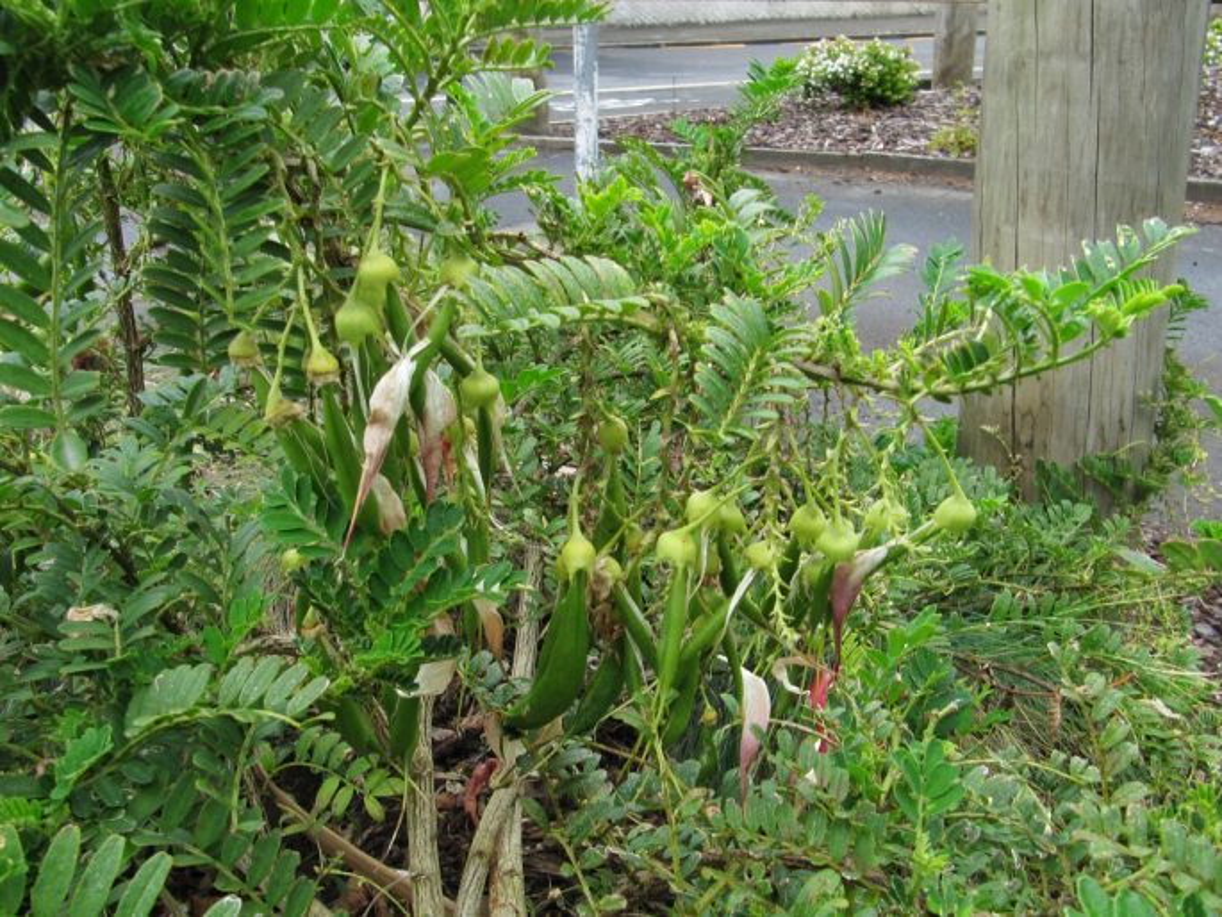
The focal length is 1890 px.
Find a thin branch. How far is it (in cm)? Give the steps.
Position in the image: (345, 848)
Edges: (257, 773), (441, 912)
Apparent span = sqrt((441 - 257)**2 + (912 - 773)**2) = 231 px
True span ~ 10.0 cm
Depth = focal length * true span / apparent span = 1890 * 10.0 / 231 = 81.8 cm
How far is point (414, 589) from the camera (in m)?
0.752
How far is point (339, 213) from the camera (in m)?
0.780
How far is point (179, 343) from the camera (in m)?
0.835
